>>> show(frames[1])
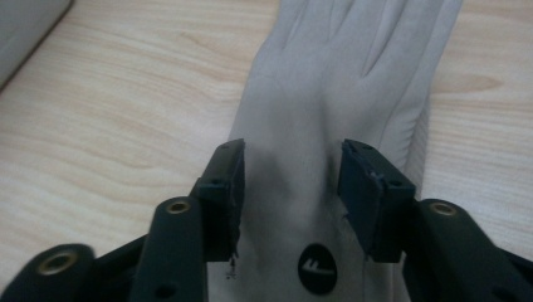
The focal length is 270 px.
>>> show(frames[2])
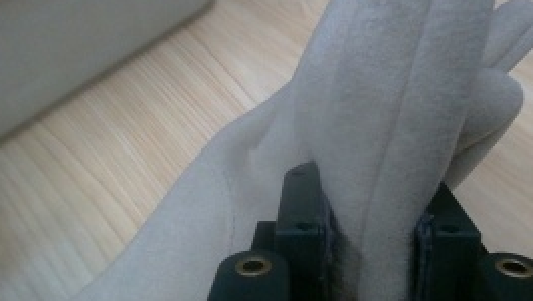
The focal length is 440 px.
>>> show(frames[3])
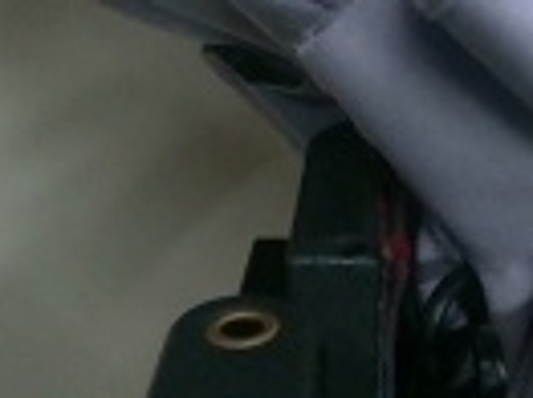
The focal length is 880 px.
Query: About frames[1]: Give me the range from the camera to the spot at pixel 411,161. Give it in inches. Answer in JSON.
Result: {"estimate_in": 4.5}
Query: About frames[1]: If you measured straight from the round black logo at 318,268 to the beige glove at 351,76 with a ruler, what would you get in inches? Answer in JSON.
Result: {"estimate_in": 3.6}
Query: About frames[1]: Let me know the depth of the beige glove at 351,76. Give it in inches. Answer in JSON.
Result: {"estimate_in": 5.3}
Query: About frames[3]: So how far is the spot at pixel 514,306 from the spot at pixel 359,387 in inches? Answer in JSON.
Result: {"estimate_in": 0.8}
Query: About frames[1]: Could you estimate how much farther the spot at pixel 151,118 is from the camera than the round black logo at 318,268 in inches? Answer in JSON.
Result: {"estimate_in": 2.5}
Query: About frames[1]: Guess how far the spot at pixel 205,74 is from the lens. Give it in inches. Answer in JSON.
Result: {"estimate_in": 6.6}
